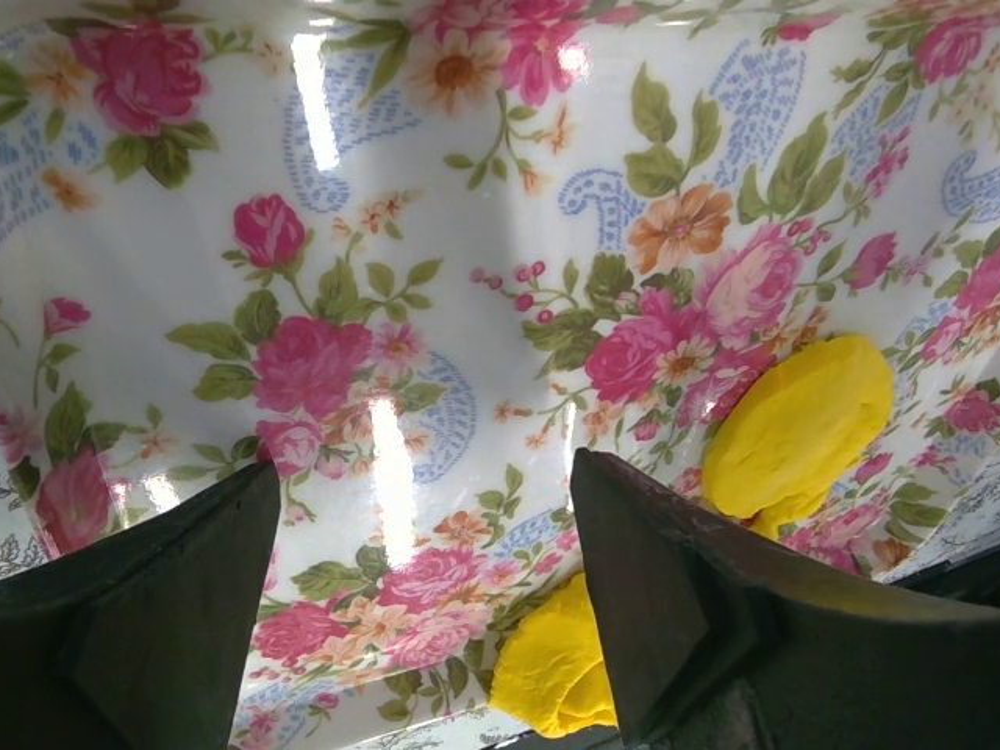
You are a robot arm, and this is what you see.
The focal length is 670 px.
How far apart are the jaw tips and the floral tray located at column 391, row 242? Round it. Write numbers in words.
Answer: five centimetres
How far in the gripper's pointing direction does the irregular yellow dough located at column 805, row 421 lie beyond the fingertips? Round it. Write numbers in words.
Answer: three centimetres
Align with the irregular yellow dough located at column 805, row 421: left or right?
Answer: right
